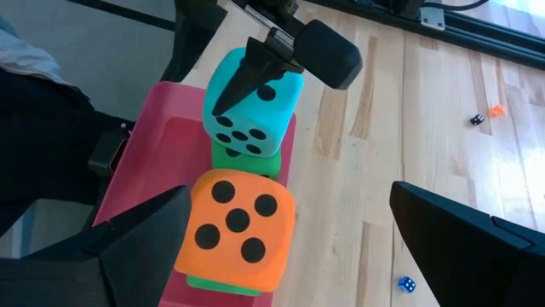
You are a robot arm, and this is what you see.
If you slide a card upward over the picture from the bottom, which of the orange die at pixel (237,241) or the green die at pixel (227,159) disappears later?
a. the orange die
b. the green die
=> b. the green die
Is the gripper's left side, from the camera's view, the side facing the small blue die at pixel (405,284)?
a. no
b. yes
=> a. no
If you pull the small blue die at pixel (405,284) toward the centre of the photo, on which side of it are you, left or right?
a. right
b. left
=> b. left
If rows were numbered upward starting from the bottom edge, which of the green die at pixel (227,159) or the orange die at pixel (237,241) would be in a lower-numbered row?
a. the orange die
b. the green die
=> a. the orange die
